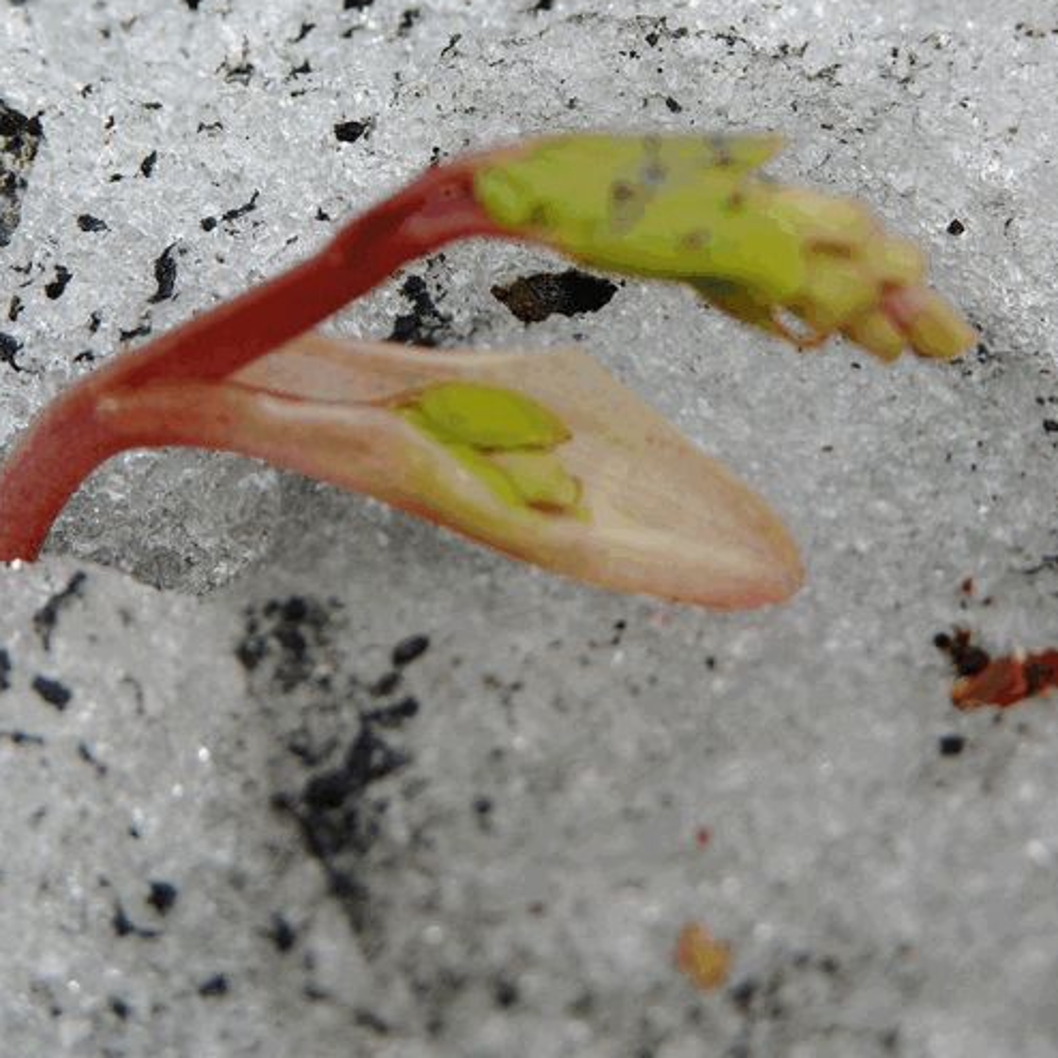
| the plant seedling est. width | 0.02 m. |
| the red stem z distance from camera | 0.10 m. |
